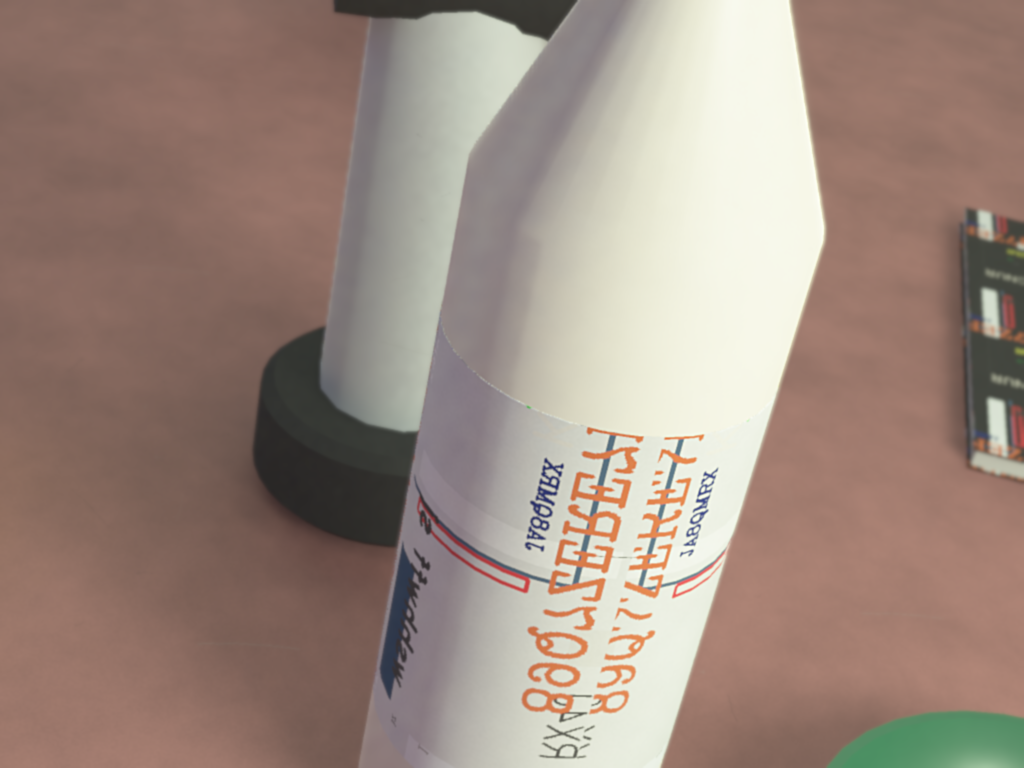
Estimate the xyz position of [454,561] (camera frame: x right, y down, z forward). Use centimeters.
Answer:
(-1.3, 3.9, 37.9)

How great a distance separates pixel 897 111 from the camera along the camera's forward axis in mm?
944

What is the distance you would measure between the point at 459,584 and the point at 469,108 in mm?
158

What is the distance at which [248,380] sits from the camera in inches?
24.03

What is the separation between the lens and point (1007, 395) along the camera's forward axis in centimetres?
68.0

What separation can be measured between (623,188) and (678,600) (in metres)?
0.102

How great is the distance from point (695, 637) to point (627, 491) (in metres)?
0.062

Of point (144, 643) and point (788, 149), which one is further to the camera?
point (144, 643)

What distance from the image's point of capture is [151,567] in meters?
0.517

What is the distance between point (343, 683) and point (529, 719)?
0.372 ft

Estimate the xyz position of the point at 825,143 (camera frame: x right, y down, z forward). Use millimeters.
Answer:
(162, -124, 887)

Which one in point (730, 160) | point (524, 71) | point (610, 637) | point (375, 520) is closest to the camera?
point (730, 160)

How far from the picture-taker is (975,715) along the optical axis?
476 millimetres

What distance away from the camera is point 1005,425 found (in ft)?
2.164

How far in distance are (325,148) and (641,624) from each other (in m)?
0.445

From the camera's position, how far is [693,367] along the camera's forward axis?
1.119 ft

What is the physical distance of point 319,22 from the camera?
0.904 meters

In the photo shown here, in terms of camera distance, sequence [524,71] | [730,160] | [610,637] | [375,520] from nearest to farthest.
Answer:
[730,160], [610,637], [524,71], [375,520]

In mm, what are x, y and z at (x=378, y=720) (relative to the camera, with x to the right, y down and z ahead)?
(-33, 83, 424)

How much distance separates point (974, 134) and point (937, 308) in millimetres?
219

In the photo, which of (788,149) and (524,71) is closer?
(788,149)

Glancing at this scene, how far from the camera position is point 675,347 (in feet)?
1.106

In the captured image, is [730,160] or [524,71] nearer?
[730,160]
